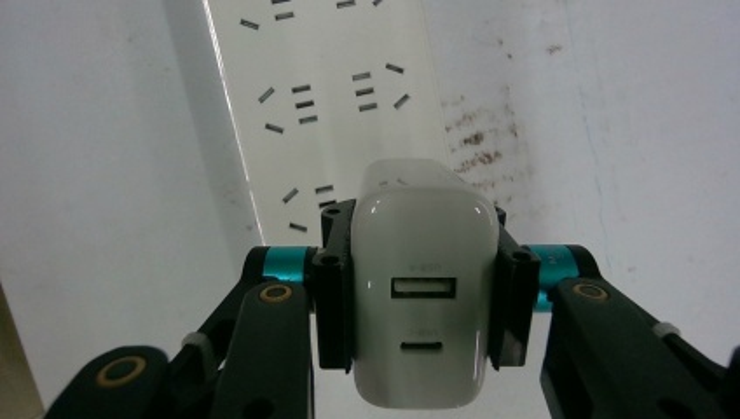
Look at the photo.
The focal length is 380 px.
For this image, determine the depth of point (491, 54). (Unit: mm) 187 millimetres
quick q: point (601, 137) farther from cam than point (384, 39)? Yep
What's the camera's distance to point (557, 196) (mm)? 197 millimetres
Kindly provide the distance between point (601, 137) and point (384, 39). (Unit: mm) 125 millimetres
